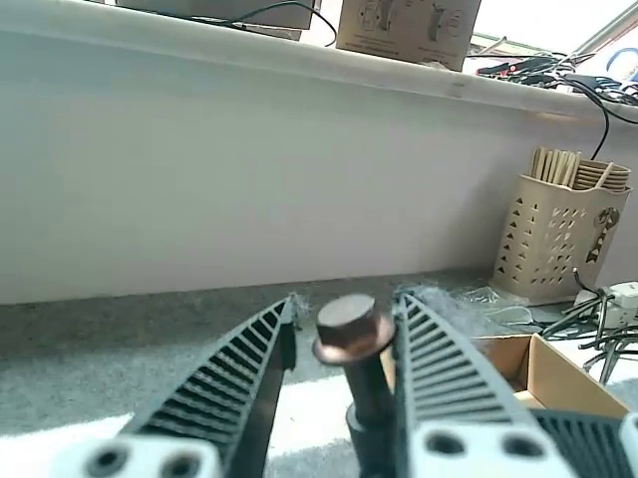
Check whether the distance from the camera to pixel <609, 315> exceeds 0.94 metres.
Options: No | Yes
No
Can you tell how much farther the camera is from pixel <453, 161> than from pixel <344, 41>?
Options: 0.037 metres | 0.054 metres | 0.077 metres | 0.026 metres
0.077 metres
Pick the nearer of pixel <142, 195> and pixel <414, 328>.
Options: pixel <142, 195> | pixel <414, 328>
pixel <414, 328>
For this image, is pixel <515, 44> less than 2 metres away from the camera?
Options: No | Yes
Yes
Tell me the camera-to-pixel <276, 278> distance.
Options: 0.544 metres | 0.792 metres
0.544 metres
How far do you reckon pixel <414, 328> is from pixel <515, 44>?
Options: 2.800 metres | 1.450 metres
1.450 metres
